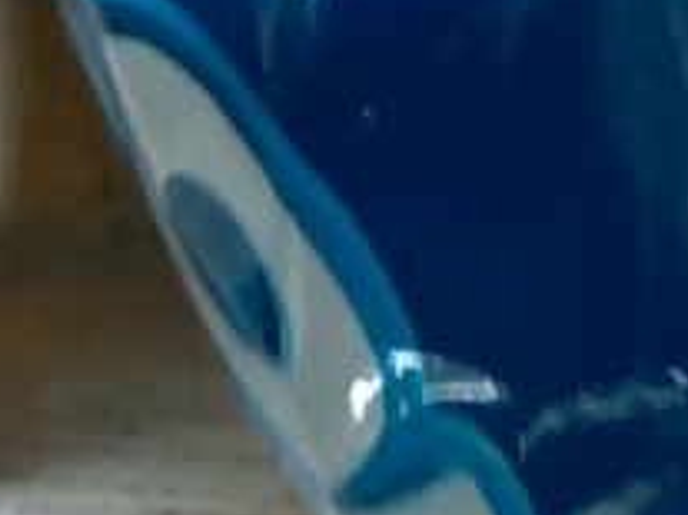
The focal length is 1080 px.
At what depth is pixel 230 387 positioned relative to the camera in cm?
10.8

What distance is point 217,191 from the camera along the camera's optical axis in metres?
0.061

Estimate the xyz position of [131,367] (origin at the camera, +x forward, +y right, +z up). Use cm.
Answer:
(10.6, -2.0, -1.0)

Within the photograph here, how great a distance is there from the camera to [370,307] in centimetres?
6.1

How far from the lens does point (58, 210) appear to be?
0.326 ft

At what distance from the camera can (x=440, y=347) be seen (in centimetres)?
6.2

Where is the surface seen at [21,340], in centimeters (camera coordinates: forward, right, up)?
(10.5, -3.0, -0.8)

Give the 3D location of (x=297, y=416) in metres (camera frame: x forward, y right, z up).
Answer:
(0.066, -0.003, -0.009)

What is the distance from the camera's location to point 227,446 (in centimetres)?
11.0

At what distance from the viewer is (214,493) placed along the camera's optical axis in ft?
0.370

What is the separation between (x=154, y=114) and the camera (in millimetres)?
60

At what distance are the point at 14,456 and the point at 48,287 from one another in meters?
0.019

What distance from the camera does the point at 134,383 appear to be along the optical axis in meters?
0.107
